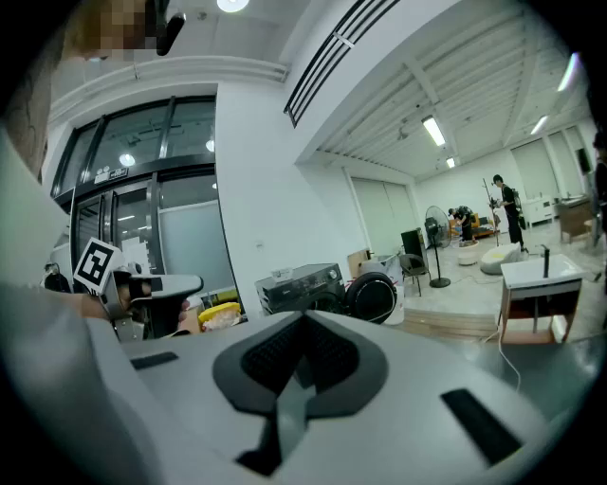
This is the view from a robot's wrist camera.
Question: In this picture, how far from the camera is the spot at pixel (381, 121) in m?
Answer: 1.69

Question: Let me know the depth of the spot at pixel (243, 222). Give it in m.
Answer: 1.61

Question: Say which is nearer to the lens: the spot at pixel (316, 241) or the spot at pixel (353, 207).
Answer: spot at pixel (316, 241)

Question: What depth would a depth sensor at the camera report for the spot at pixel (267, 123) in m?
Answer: 1.98

